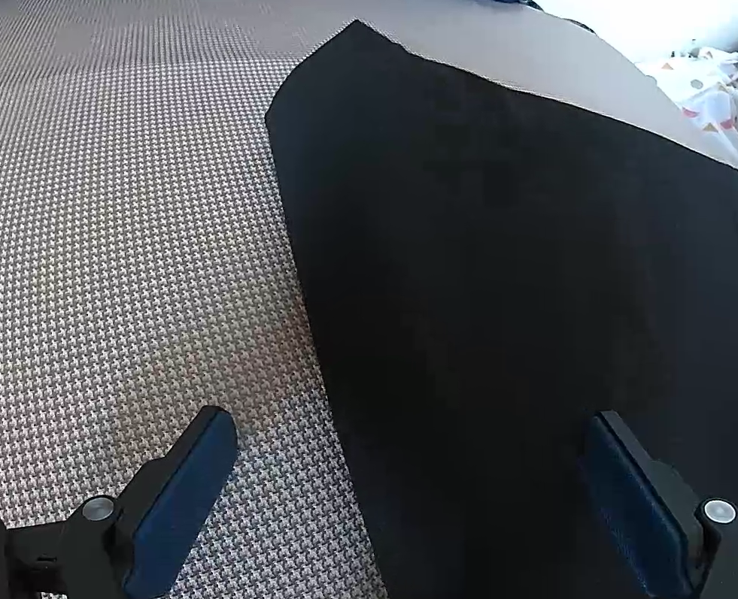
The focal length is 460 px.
(1) Is it point column 545, row 186 or point column 220, row 533 that's farther from the camera?
Solution: The more distant is point column 545, row 186.
(2) Is it point column 472, row 348 or point column 648, row 44 that's farther from the camera?
Solution: The more distant is point column 648, row 44.
(3) Is it point column 123, row 156 or point column 456, row 575 that's farther from the camera?
Solution: The more distant is point column 123, row 156.
(4) Point column 215, row 182 is how far from the camera?
Solution: Close to 17.7 centimeters.
(5) How far is point column 215, row 182 from point column 472, row 348?
Solution: Approximately 11.9 centimeters.
(6) Based on this photo, what's the distance between point column 545, row 186 and point column 648, row 44?
Solution: 93.3 centimeters or so.
